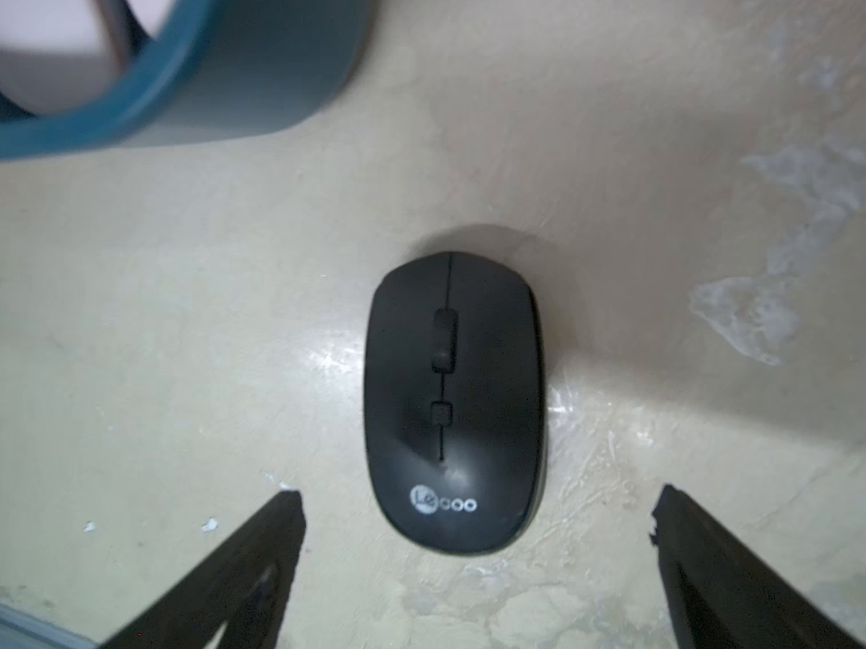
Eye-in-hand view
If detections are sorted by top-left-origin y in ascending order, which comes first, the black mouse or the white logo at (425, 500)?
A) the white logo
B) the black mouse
B
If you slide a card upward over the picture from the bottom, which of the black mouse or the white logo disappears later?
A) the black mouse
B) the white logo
A
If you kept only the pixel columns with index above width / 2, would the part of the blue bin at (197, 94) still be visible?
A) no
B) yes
A
